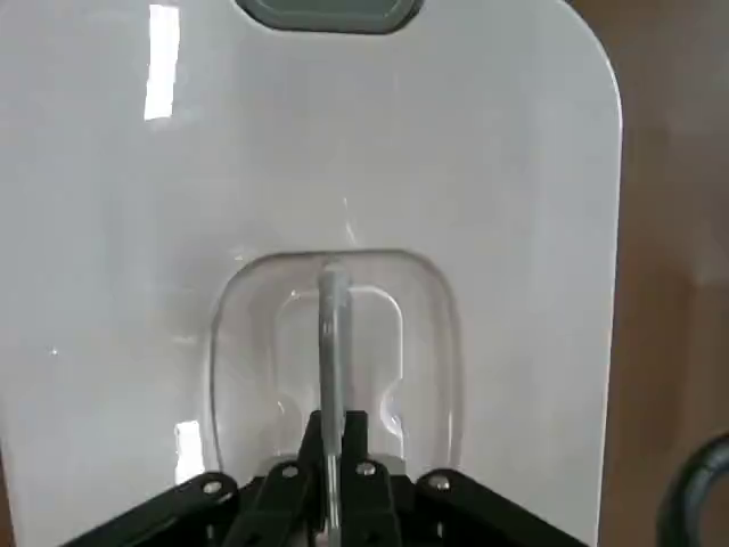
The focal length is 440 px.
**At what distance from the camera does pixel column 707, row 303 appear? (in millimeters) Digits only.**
419

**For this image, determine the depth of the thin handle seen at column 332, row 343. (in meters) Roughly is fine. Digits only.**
0.15

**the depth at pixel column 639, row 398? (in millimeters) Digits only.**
426

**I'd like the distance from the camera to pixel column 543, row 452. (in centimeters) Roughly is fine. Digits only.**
19

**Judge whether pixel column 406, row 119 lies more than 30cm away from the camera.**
No

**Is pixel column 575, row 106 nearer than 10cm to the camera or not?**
No

